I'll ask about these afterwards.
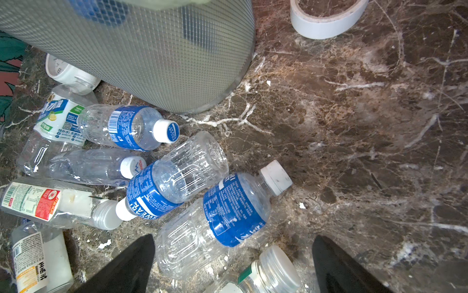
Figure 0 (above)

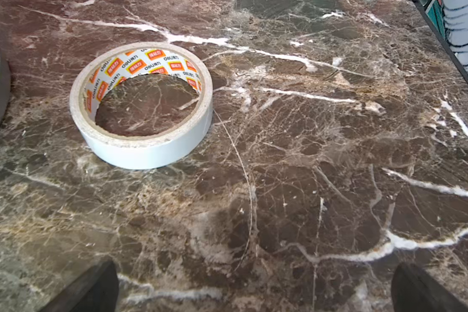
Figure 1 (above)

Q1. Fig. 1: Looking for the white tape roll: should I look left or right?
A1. left

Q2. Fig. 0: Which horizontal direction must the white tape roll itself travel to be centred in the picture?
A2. left

